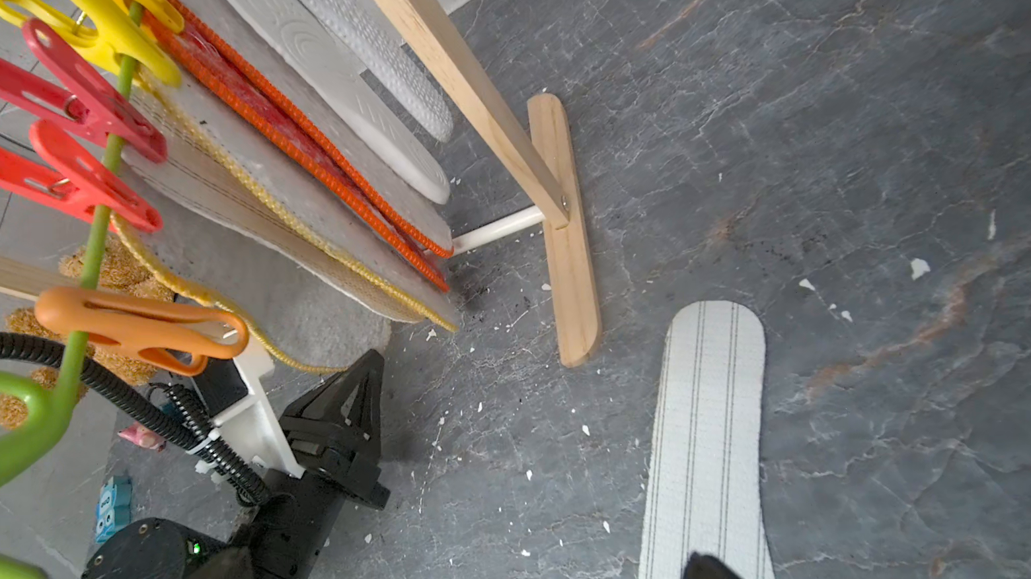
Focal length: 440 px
Q: I'm curious how wide the orange clip is.
A: approx. 20 millimeters
